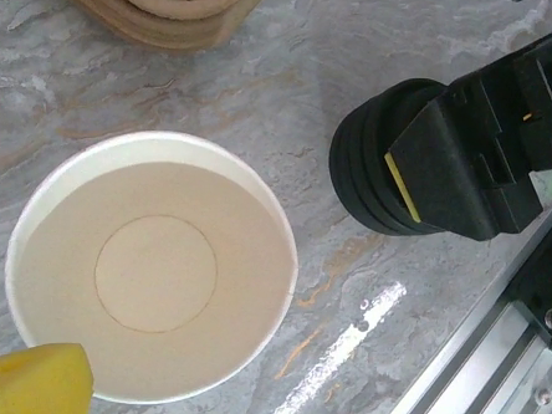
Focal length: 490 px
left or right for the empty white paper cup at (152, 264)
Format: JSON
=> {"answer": "left"}
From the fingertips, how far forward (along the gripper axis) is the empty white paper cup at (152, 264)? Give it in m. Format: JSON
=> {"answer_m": 0.145}
